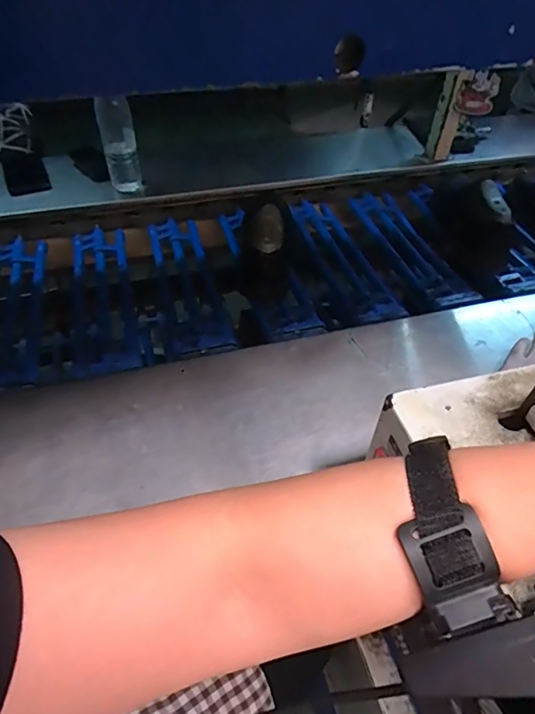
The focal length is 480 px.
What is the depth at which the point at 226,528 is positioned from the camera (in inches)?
8.94

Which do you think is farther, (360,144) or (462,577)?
(360,144)

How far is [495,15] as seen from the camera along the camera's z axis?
0.423 m

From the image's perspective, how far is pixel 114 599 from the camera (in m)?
0.189

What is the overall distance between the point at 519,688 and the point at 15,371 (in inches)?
26.48

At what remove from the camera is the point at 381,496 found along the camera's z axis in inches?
8.88

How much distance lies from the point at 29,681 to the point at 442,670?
6.62 inches

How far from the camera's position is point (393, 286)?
1156mm

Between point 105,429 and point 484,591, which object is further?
point 105,429

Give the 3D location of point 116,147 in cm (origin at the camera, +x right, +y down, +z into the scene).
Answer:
(-28.7, -39.8, 90.5)

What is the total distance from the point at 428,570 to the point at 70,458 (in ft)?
1.457

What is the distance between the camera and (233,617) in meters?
0.218

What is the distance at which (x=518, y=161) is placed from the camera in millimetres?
1147

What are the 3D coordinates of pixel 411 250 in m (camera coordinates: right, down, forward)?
(0.313, -0.232, 1.036)

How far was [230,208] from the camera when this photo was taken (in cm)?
100.8

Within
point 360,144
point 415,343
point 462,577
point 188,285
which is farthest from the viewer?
point 360,144

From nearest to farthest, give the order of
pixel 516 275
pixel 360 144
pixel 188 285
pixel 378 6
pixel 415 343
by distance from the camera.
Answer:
pixel 378 6
pixel 415 343
pixel 516 275
pixel 188 285
pixel 360 144

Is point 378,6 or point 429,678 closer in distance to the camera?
point 429,678

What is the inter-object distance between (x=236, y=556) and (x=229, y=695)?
0.385 metres

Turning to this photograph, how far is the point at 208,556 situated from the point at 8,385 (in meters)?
0.533

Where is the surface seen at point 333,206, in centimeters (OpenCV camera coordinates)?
(14.9, -34.0, 107.1)

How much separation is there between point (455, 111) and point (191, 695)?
112.1 centimetres

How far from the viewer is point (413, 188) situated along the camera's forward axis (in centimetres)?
108.6
